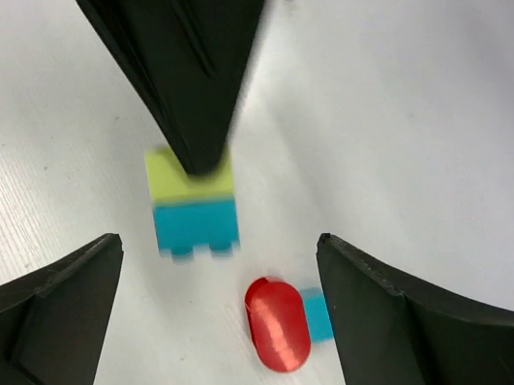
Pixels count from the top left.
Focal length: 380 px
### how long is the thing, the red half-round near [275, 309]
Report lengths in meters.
0.06 m

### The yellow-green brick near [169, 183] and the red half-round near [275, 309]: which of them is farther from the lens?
The red half-round

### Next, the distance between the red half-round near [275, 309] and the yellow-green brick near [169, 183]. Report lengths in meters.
0.16 m

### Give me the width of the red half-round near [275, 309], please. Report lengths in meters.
0.04 m

